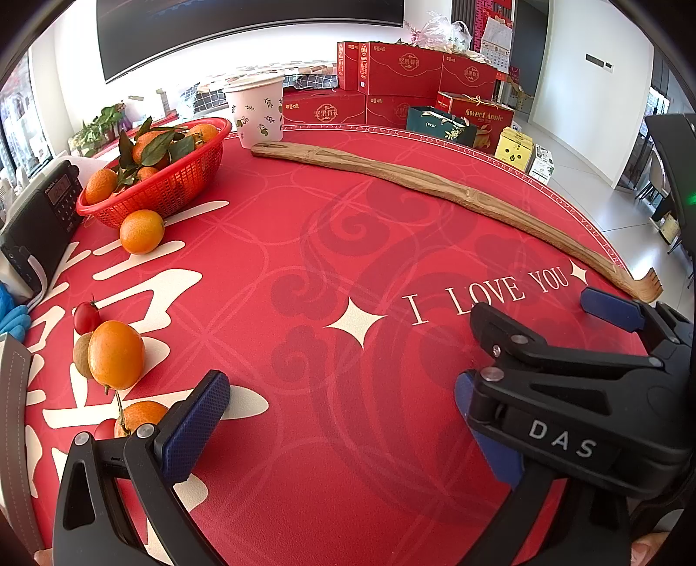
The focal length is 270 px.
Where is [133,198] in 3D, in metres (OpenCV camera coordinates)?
(-0.149, -0.071, 0.139)

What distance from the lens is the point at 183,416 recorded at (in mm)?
71

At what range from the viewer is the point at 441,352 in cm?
12.0

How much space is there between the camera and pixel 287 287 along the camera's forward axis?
14.3 centimetres

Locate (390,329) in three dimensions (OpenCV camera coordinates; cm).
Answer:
(2.4, 1.6, 12.8)

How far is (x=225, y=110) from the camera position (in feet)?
3.379

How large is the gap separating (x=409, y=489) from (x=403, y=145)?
1.007 ft

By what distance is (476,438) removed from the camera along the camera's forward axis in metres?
0.079

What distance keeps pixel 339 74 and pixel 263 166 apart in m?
1.296

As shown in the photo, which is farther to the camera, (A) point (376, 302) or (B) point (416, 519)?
(A) point (376, 302)

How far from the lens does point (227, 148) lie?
26.9 cm

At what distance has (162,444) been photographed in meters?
0.057

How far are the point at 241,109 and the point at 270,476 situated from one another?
30.7 cm

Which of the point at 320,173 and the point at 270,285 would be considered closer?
the point at 270,285

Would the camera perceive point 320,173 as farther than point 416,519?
Yes

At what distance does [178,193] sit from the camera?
0.554 ft

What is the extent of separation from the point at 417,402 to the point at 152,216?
0.660ft

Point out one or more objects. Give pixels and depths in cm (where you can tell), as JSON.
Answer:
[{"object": "cherry tomato", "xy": [86, 318]}, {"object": "oval orange fruit", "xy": [115, 355], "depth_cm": 8.9}, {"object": "red basket", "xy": [174, 187], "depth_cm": 16.1}]
